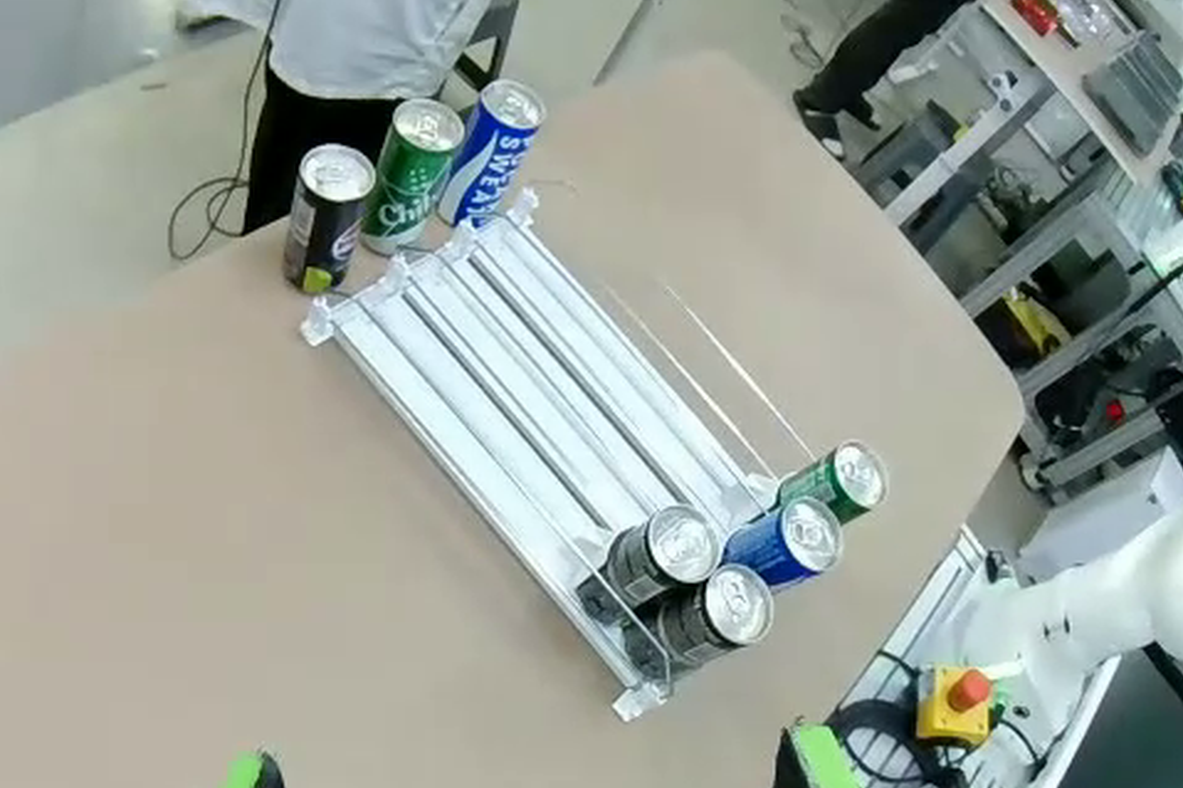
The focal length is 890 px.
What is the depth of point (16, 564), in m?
0.536
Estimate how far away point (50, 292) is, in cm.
155.4
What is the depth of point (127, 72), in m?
1.784
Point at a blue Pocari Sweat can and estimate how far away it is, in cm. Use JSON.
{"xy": [791, 547], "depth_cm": 55.7}
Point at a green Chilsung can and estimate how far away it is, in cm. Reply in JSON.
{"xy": [845, 480], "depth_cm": 59.1}
